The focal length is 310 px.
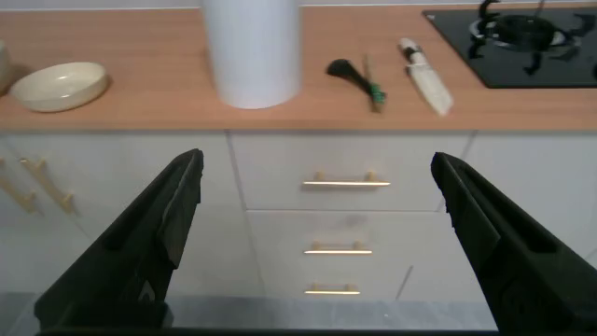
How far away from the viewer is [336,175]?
1.600ft

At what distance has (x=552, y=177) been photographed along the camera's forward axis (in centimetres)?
47.6

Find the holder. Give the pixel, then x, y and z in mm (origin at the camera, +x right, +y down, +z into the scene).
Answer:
[252,47], at (-54, -142, 360)

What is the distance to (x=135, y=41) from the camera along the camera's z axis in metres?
0.60

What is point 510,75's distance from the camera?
0.47 metres

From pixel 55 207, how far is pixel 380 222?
24.33 inches

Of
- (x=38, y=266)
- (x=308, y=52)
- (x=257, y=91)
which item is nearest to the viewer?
(x=257, y=91)

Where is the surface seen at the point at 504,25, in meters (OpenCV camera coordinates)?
(0.391, -0.269, 0.577)

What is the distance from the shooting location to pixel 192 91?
0.45 m

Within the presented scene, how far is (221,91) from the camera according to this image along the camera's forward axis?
40.8 cm

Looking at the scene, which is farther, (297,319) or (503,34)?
(297,319)

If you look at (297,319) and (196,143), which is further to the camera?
(297,319)

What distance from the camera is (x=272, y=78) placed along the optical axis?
39.7 centimetres

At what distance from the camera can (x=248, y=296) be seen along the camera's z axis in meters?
0.84

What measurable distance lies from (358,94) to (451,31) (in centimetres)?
32.1

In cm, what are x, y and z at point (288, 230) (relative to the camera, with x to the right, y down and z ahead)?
(-1.8, 12.2, 59.8)

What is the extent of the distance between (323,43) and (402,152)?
27.1 centimetres

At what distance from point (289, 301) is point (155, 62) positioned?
0.73 metres
